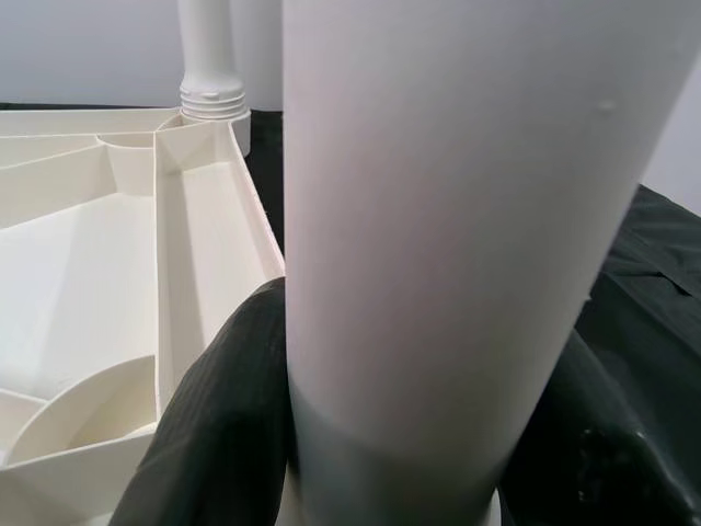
Input: So how far away from us is pixel [265, 347] in this picture? [metres]
Output: Approx. 0.062 m.
Input: What's the camera depth reading for pixel [309, 456]? [metres]
Output: Approx. 0.063 m.
Input: Would pixel [365, 502] be more than 0.03 m from the camera in this shot? True or false?
Output: True.
Input: Find the depth of pixel [271, 364]. [metres]
Output: Approx. 0.060 m.
Input: If you stretched a string from pixel [265, 347] straight to pixel [271, 364], how long would it be? [metres]
Output: Approx. 0.003 m.
